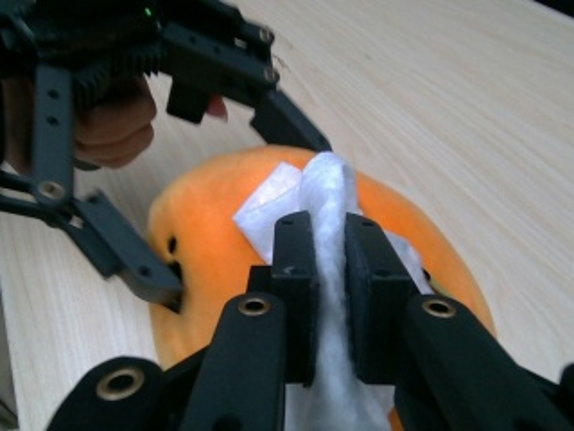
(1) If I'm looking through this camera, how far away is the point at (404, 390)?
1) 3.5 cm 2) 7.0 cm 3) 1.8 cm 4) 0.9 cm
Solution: 2
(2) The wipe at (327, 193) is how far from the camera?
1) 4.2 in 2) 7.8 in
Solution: 1
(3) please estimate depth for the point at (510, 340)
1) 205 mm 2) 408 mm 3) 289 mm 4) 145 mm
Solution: 1
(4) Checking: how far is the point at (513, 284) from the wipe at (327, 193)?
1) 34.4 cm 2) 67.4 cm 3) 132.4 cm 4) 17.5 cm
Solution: 4
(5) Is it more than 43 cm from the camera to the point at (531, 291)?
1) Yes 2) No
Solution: 2
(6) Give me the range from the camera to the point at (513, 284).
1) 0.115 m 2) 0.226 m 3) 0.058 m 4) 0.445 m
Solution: 2
